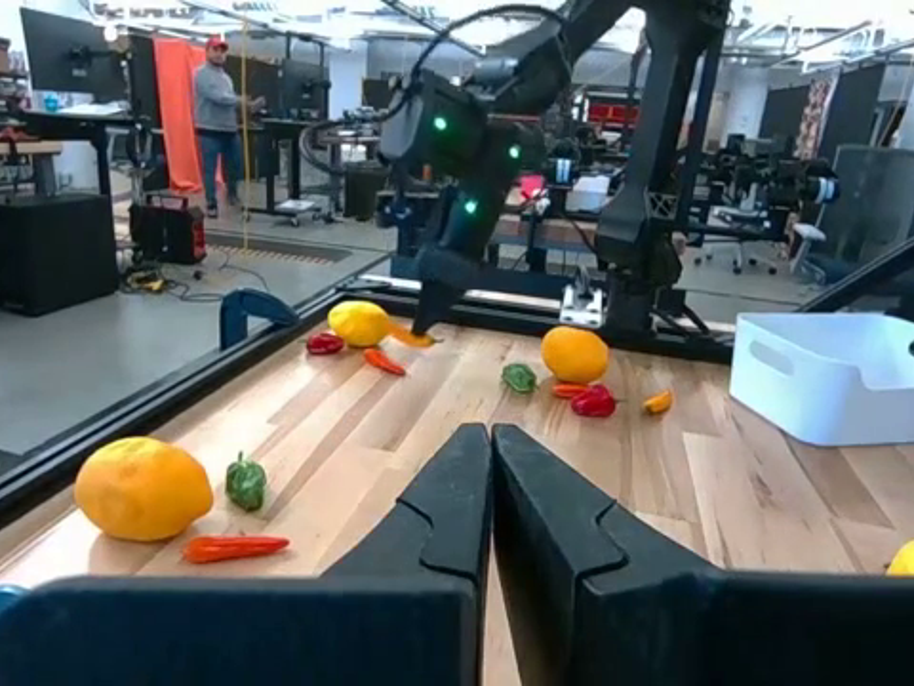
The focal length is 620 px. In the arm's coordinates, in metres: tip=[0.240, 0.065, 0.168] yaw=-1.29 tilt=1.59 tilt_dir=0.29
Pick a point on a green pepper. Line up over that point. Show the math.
Green pepper: pixel (246, 473)
Spot straight below the gripper: below the picture
Offset right in the picture ≈ -0.127 m
Offset up in the picture ≈ 0.252 m
Picture right, in the arm's axes = (cos(yaw), sin(yaw)) = (cos(-1.29), sin(-1.29)) = (0.277, -0.961)
Picture up, in the arm's axes = (-sin(yaw), cos(yaw)) = (0.961, 0.277)
Move = offset right * picture right + offset up * picture up = -0.127 * (0.277, -0.961) + 0.252 * (0.961, 0.277) = (0.207, 0.192) m
Target = tip + move = (0.240, 0.065) + (0.207, 0.192) = (0.447, 0.257) m
Length of the move = sqrt(0.207^2 + 0.192^2) = 0.282 m
Already lined up (within 0.02 m)? 0.282 >= 0.02, so no
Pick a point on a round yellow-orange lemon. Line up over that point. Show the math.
Round yellow-orange lemon: pixel (143, 492)
Spot straight below the gripper: below the picture
Offset right in the picture ≈ -0.167 m
Offset up in the picture ≈ 0.197 m
Picture right, in the arm's axes = (cos(yaw), sin(yaw)) = (cos(-1.29), sin(-1.29)) = (0.277, -0.961)
Picture up, in the arm's axes = (-sin(yaw), cos(yaw)) = (0.961, 0.277)
Move = offset right * picture right + offset up * picture up = -0.167 * (0.277, -0.961) + 0.197 * (0.961, 0.277) = (0.143, 0.215) m
Target = tip + move = (0.240, 0.065) + (0.143, 0.215) = (0.383, 0.280) m
Length of the move = sqrt(0.143^2 + 0.215^2) = 0.258 m
Already lined up (within 0.02 m)? 0.258 >= 0.02, so no
